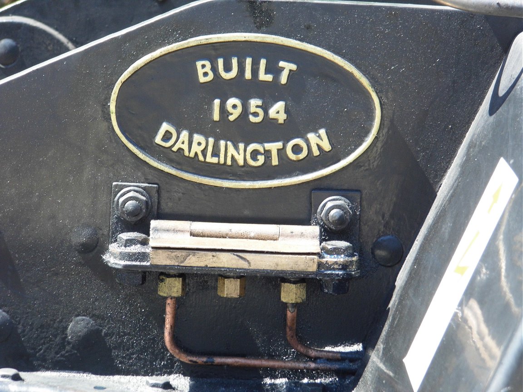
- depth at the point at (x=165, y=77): 73.5 centimeters
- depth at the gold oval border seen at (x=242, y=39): 72.5 centimeters
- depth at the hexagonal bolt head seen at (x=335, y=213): 73.6 centimeters
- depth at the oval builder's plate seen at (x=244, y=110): 73.6 centimeters
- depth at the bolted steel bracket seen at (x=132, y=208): 74.0 centimeters
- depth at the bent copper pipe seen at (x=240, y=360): 76.8 centimeters
